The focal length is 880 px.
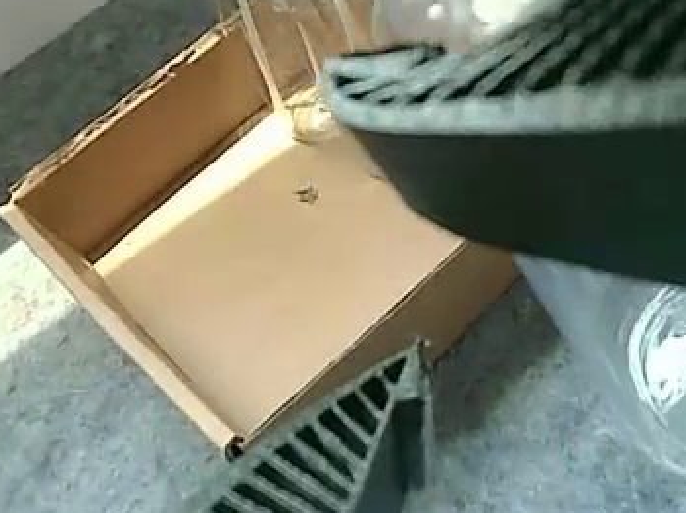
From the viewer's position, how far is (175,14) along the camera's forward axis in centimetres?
44.2

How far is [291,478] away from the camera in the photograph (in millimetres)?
105

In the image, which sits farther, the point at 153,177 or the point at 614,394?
the point at 153,177

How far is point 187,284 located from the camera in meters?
0.33

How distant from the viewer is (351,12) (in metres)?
0.28

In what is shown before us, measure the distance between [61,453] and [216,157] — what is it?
0.13 m

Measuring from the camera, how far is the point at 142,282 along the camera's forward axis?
34.0cm

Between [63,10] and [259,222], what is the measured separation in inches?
7.76

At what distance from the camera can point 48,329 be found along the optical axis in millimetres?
346

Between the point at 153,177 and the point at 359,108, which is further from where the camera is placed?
the point at 153,177

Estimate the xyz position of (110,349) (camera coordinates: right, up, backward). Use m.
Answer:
(-0.082, -0.033, -0.329)

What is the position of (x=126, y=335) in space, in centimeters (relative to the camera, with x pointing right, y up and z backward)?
(-6.4, -2.3, -27.3)

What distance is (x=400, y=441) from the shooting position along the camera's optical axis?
12.3cm

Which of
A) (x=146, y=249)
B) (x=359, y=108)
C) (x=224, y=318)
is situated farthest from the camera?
(x=146, y=249)

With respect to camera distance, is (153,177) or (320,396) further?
(153,177)

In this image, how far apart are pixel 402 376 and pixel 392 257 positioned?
17.9cm

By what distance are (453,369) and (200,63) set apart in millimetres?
161

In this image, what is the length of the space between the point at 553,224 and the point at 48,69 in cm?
43.0

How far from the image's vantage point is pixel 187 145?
362mm

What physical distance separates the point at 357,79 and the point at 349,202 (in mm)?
250

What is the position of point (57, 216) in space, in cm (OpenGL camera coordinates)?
(-10.4, 1.5, -34.2)

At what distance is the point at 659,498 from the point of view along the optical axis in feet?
0.75

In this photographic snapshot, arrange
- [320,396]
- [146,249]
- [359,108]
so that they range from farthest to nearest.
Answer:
[146,249]
[320,396]
[359,108]
